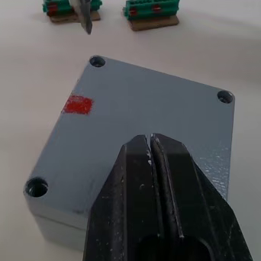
Q1. Guess how far the grey lid at (x=143, y=117) is from the lens.
A1. 5 inches

Q2. What is the depth value of pixel (x=42, y=250)?
A2. 6 inches

Q3. At what distance from the camera does pixel (x=119, y=92) appear?
A3. 5 inches

Q4. Is it the case that pixel (x=179, y=86) is closer to the camera than pixel (x=85, y=171)? (Y/N)
A4. N

Q5. Compute the depth of pixel (x=76, y=202) in camera coordinates.
A5. 4 inches

Q6. Along the viewing direction, how far away is pixel (x=68, y=160)?
A6. 4 inches

